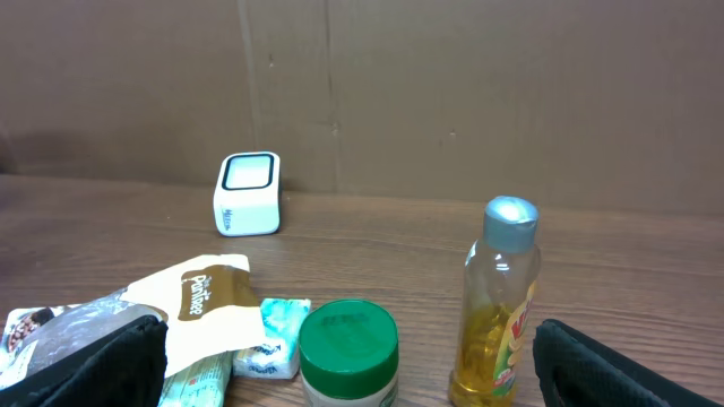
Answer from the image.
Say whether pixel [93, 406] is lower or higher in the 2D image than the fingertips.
lower
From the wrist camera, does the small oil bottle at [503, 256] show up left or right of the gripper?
right
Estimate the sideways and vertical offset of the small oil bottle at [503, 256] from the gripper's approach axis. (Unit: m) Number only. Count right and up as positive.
0.087, -0.050
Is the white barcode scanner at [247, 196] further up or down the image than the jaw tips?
up
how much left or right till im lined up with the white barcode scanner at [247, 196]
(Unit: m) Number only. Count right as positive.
-0.157
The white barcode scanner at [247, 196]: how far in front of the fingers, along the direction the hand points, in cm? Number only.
39.2
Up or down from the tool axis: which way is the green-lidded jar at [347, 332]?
down
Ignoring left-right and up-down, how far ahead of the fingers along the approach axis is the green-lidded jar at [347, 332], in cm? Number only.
10.7
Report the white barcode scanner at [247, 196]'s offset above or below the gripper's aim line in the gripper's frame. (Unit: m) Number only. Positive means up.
-0.132
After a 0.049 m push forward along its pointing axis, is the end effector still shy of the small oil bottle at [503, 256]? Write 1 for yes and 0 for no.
1
